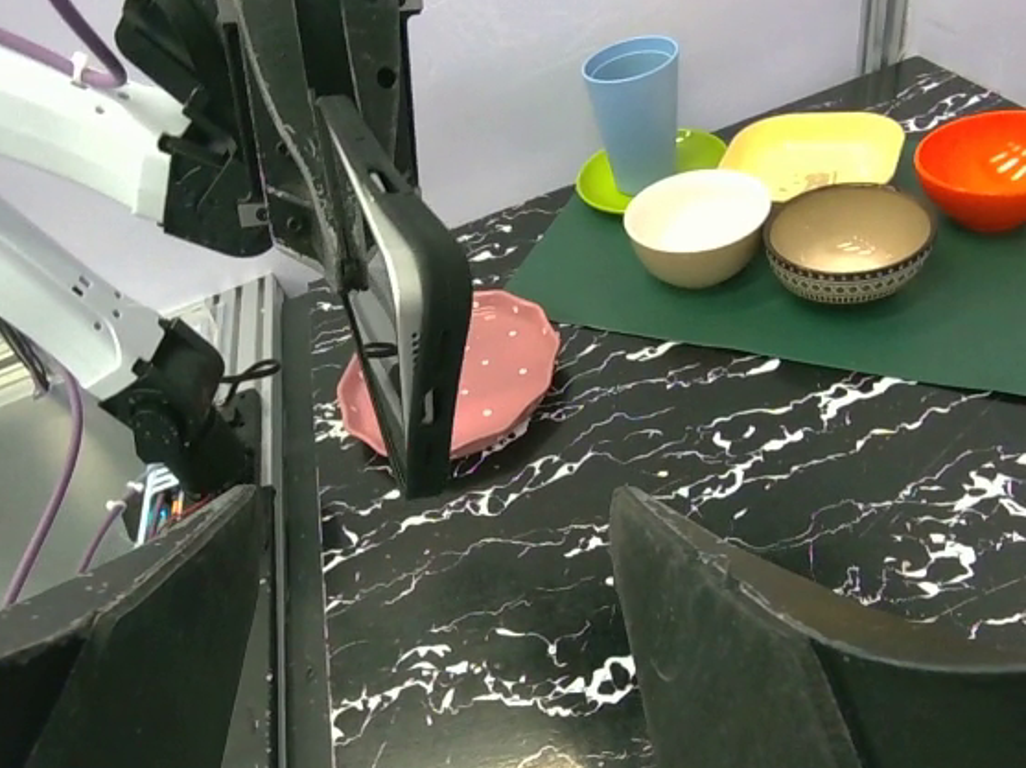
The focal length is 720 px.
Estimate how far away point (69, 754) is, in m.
0.073
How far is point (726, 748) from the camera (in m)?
0.089
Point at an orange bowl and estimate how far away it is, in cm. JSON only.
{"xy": [971, 162], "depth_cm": 56.6}
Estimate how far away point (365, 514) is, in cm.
56.4
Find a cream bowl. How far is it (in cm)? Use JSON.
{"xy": [691, 223], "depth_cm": 62.4}
